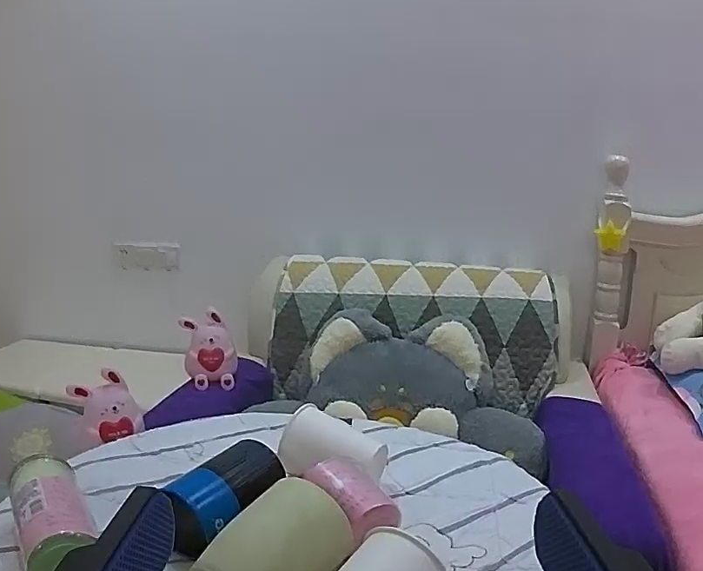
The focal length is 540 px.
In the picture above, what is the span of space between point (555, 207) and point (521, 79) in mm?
328

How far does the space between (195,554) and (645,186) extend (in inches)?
49.90

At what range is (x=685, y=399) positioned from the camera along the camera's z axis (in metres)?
0.939

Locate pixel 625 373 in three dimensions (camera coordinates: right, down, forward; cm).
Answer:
(65.3, 19.4, 115.0)

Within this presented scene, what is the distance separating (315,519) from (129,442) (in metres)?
0.313

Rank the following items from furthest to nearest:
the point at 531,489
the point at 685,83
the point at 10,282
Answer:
the point at 10,282, the point at 685,83, the point at 531,489

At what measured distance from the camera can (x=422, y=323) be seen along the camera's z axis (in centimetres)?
116.3

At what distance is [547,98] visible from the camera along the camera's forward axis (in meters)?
1.201

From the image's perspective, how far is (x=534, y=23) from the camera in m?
1.170

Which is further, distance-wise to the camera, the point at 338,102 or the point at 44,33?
the point at 44,33

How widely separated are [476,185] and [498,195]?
2.29 inches

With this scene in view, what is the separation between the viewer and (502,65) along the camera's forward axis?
1.212m

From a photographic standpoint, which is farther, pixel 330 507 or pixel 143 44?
pixel 143 44

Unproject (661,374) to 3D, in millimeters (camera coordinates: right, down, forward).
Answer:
(718, 186, 1082)

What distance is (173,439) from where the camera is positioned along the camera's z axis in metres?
0.567

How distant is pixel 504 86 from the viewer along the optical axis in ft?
4.010

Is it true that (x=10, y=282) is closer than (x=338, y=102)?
No

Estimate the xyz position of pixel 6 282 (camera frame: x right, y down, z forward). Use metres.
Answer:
(-1.303, -0.052, 1.736)

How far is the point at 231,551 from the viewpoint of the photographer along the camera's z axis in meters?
0.302

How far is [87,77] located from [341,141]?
0.885 metres

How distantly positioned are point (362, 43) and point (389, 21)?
9.2 cm

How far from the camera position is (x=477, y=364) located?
1077 mm

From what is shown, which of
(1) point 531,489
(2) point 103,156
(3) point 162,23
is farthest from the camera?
(2) point 103,156
